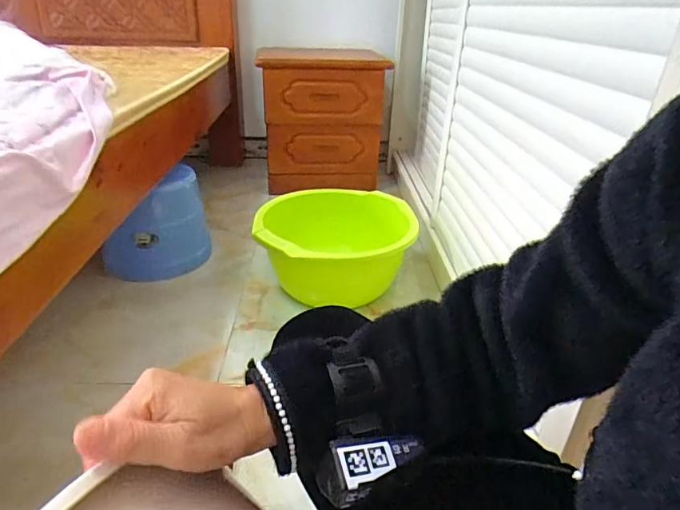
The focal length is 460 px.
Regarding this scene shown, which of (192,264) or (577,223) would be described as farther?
(192,264)

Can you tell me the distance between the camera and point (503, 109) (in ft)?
3.46

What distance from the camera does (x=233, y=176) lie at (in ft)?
7.17

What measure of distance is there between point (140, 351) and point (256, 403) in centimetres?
82.8

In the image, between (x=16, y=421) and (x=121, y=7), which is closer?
(x=16, y=421)

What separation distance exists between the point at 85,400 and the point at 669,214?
1.00 meters

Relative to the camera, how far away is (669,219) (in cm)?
20.6

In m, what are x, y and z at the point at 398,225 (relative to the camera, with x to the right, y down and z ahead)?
(0.169, -0.087, 1.330)

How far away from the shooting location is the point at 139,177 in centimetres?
109.1

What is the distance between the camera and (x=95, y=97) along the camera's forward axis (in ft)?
2.83

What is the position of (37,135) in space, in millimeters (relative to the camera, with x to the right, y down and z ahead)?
(-428, -170, 644)

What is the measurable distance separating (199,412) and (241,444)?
0.03m

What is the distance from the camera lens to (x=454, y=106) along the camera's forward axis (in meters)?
1.14

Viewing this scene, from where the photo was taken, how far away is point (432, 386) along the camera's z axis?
1.051ft

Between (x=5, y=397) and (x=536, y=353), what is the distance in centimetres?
93.2

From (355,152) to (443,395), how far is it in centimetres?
160.3

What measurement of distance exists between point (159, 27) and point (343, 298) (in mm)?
1626

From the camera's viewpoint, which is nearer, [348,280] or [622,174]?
[622,174]

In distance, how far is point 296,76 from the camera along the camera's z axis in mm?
1625

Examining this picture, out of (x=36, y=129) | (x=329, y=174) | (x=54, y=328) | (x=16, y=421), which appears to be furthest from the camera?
(x=329, y=174)

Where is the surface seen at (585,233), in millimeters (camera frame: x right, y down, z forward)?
(140, -12, 265)

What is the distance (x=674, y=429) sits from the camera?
0.19 metres

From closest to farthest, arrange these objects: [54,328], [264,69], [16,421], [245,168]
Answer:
[16,421] < [54,328] < [264,69] < [245,168]
